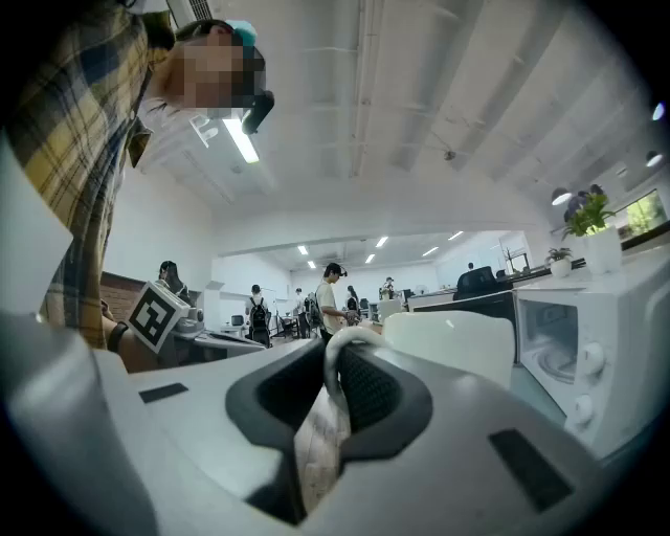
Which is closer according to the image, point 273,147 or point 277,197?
point 273,147

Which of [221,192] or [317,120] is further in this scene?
[221,192]

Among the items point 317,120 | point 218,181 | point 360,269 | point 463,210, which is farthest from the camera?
point 360,269

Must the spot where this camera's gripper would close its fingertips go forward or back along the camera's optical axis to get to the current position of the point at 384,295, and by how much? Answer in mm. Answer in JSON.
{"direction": "forward", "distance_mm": 1723}

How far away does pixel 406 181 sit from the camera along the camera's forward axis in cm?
304.3

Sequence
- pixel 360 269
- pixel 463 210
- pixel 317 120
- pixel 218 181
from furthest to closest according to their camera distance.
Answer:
1. pixel 360 269
2. pixel 463 210
3. pixel 218 181
4. pixel 317 120

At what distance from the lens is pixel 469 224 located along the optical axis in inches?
118.15

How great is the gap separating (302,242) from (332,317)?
163.0 centimetres

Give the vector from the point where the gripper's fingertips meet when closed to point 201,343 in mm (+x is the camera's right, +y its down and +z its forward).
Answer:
(-157, 45, 39)

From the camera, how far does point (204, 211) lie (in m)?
2.647

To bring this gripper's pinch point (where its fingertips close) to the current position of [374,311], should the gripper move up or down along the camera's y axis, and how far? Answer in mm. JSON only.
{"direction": "down", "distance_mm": 514}

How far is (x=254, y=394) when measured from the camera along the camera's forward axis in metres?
0.046

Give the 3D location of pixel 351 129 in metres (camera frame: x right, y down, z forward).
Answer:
(0.220, -1.996, 1.920)

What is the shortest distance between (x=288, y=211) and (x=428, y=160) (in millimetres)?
3145

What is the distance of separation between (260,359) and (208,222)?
12.753 ft

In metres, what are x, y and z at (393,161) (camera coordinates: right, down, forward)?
(1.154, -2.079, 2.789)

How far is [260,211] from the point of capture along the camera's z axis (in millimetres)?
2929

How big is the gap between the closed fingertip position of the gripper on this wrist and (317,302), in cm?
171.4

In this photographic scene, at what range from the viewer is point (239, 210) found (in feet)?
9.642

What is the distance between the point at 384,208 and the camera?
2.966m

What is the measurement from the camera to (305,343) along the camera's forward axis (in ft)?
0.311

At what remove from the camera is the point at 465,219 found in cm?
303.1

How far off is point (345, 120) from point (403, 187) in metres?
1.840

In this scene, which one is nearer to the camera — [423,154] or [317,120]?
[317,120]

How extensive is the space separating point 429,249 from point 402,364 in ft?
19.396

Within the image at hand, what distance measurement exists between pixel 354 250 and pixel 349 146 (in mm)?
3402

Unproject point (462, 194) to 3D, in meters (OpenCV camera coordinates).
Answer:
(3.047, -1.688, 3.047)
